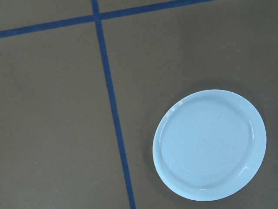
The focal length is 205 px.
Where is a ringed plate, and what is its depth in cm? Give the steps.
Location: (209, 145)
Opposite edges: (153, 145), (266, 145)
Size in the image = 266 - 153 = 113 px
True size ≈ 19.0 cm
Depth = focal length × true size / size in the image = 205 × 19.0 / 113 = 34.5 cm
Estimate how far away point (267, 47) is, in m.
0.328
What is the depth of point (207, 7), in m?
0.314
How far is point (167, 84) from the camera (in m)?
0.327
